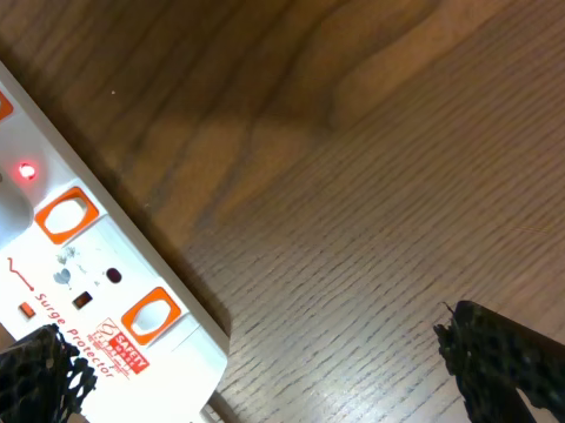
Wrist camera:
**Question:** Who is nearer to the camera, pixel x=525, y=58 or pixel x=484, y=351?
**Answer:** pixel x=484, y=351

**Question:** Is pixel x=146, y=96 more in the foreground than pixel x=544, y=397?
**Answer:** nope

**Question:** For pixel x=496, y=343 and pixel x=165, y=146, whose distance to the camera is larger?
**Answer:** pixel x=165, y=146

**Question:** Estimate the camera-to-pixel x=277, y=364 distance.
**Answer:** 18.4 cm

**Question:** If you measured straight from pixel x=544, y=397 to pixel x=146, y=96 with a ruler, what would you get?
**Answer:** 16.3 cm

